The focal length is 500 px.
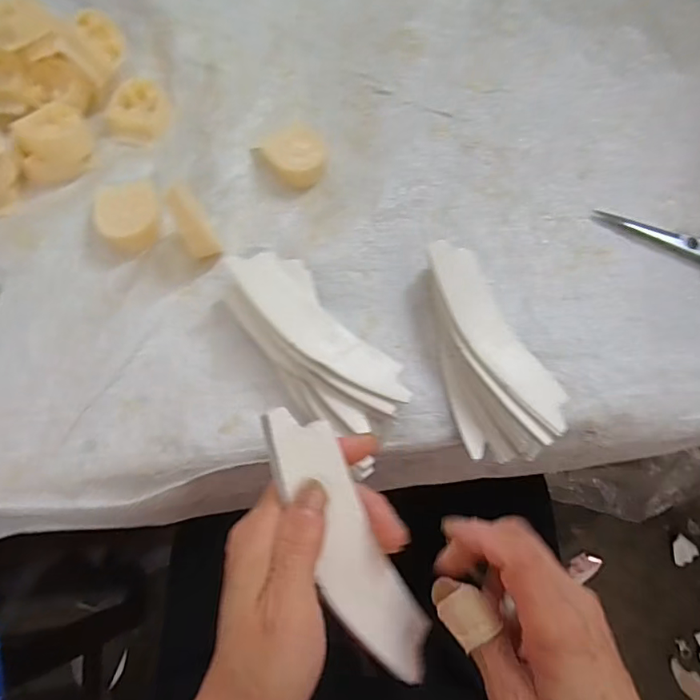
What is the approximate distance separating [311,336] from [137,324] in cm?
13.9

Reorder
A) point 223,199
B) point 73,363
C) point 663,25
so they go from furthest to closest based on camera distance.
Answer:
point 663,25
point 223,199
point 73,363

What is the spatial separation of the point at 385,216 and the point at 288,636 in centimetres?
32.2

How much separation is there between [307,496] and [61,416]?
0.225 meters

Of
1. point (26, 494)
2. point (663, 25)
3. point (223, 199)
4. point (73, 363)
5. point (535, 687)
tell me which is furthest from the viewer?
point (663, 25)

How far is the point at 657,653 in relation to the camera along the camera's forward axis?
0.912m

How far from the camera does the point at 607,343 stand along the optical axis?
1.221 feet

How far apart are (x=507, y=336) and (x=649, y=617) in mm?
901

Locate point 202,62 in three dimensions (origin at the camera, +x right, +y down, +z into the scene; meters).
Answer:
(-0.145, -0.283, 0.487)

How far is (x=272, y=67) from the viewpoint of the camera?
1.615 feet

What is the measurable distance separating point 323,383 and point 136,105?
1.102 ft

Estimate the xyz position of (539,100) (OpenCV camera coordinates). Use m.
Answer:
(0.186, -0.245, 0.488)

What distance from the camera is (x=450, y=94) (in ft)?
1.567

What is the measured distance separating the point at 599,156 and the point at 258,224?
12.51 inches

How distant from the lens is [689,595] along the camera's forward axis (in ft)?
3.097

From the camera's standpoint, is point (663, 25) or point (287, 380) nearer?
point (287, 380)

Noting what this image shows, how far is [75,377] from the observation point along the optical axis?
359mm

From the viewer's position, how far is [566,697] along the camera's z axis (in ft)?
0.656

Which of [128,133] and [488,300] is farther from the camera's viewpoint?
[128,133]

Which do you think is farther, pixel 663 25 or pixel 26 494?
pixel 663 25

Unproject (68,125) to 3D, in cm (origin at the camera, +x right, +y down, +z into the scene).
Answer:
(-24.4, -19.5, 43.0)

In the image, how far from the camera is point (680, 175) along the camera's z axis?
449 millimetres

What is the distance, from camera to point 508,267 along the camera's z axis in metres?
0.403
